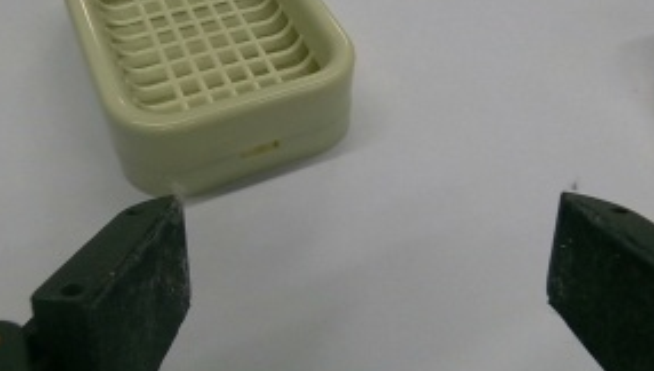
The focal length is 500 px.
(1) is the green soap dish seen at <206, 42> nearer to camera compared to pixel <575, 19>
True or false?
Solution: True
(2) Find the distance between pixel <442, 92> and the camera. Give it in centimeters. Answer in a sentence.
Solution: Pixel <442, 92> is at a depth of 20.8 cm.
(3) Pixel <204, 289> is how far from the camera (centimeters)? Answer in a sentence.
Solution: As far as I can tell, pixel <204, 289> is 15.0 cm from the camera.
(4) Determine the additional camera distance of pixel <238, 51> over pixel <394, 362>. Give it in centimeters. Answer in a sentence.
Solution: In this image, pixel <238, 51> is behind pixel <394, 362> by roughly 4.7 cm.
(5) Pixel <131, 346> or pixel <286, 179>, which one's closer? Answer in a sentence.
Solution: Weighing pixel <286, 179> against pixel <131, 346> for camera distance, the nearer is pixel <131, 346>.
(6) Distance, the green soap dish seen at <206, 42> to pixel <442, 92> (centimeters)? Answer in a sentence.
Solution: The direct distance between the green soap dish seen at <206, 42> and pixel <442, 92> works out to 9.7 cm.
